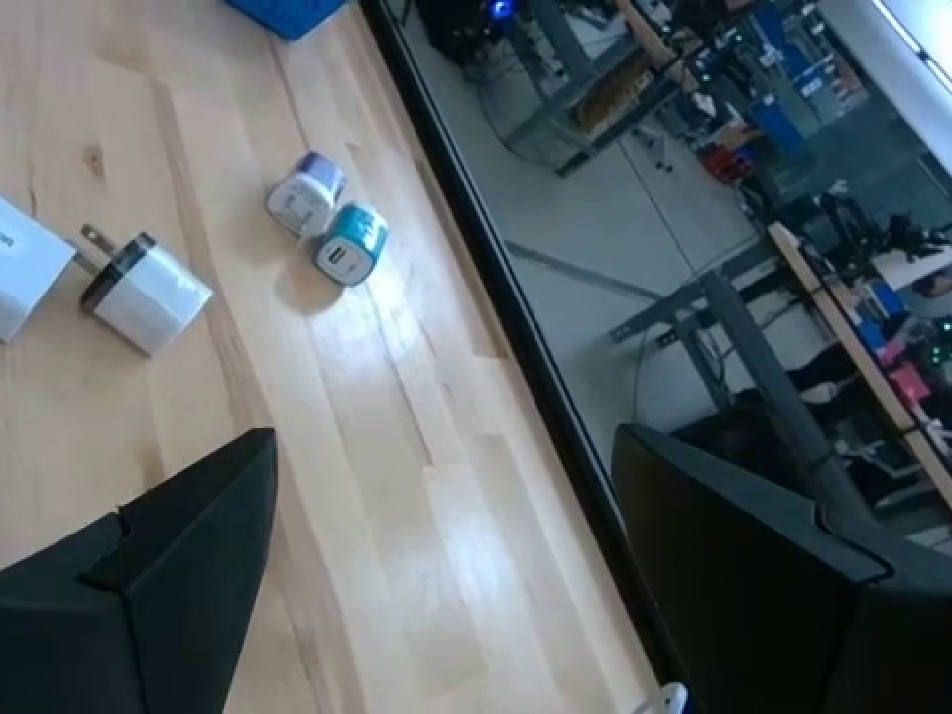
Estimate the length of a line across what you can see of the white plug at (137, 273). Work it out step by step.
Real span ~ 3.3 cm
Edge pixels: (101, 317), (160, 248)
Apparent span = sqrt((160 - 101)**2 + (317 - 248)**2) = 91 px
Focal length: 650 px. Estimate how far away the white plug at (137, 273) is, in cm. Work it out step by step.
Depth = focal length * real span / apparent span = 650 * 3.3 / 91 = 23.6 cm
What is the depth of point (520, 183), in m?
3.188
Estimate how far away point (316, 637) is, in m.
0.236
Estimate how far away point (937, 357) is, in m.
2.487
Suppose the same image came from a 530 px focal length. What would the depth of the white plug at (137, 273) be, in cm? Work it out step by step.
Depth = focal length * real span / apparent span = 530 * 3.3 / 91 = 19.2 cm
